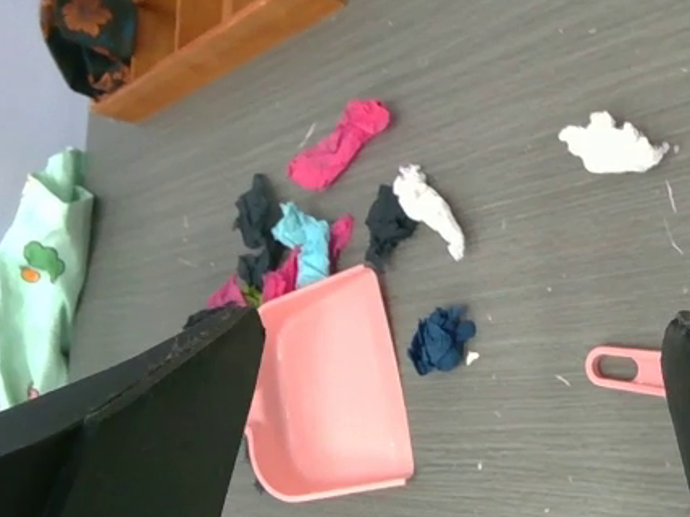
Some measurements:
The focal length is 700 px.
Input: I need to know: is the spot at (359,120) over 300 millimeters from the camera? Yes or no?
Output: yes
Input: Which object lies further away from the lens, the spot at (571,267) or the spot at (246,278)?
Output: the spot at (246,278)
Input: Tell me which of the spot at (89,424) and the spot at (378,57) sits nearer to the lens.
Output: the spot at (89,424)
Input: Tell me the distance between the spot at (113,461) and the spot at (359,120).
Output: about 416 millimeters
